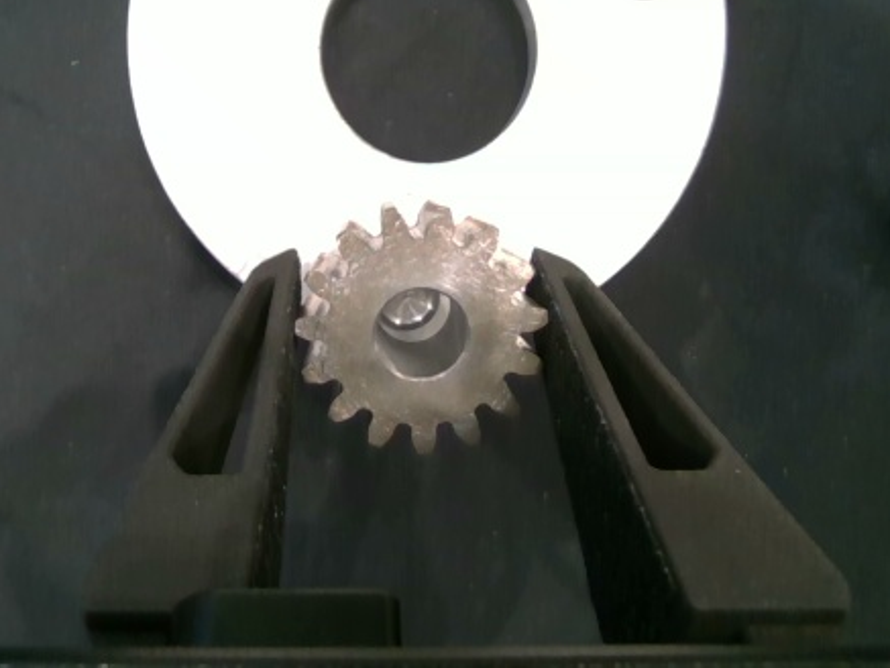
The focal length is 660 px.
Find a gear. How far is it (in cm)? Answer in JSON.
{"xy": [420, 312], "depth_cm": 11.6}
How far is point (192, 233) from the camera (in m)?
0.162
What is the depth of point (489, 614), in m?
0.177
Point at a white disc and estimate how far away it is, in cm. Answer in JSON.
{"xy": [271, 176], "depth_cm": 15.4}
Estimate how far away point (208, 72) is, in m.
0.150
